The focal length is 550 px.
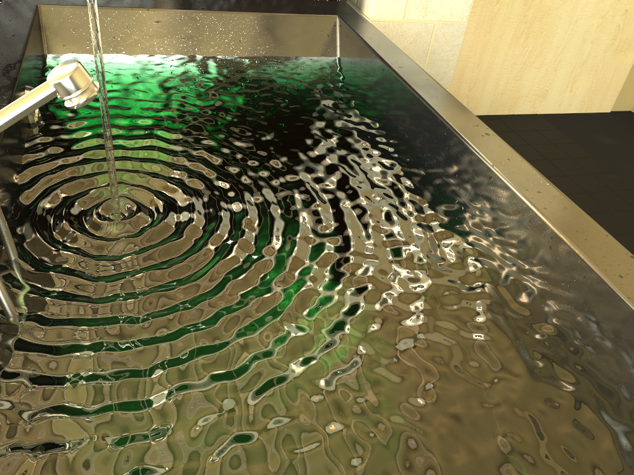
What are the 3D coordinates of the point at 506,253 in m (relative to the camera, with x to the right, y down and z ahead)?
(0.36, 0.05, 1.06)

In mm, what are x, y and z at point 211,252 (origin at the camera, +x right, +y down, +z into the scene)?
(-182, 41, 947)

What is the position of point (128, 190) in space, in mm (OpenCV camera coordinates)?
(-364, -74, 1060)

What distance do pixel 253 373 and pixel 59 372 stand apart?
0.84 feet

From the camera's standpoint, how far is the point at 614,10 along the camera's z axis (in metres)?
3.01

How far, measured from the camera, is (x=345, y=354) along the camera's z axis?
2.63 ft

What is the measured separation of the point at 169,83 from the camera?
1.48m

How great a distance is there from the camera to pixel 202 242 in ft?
3.16

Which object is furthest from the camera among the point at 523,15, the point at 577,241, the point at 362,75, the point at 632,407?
the point at 523,15

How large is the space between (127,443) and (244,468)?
0.14 metres

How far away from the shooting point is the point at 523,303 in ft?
3.09

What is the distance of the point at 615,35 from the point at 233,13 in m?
2.46

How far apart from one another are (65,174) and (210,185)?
281 mm

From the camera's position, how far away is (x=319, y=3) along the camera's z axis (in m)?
1.88

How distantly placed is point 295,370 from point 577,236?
0.53 meters

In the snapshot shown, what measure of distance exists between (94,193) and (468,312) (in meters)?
0.72

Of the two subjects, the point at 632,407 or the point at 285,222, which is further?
the point at 285,222

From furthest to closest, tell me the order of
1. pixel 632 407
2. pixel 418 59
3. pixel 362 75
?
pixel 418 59, pixel 362 75, pixel 632 407

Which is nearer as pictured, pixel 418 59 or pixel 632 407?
pixel 632 407

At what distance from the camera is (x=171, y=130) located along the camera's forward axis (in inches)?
50.2

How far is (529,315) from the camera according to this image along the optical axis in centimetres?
92

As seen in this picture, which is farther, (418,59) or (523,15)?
(523,15)

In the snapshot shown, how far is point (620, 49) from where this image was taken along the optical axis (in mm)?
3185
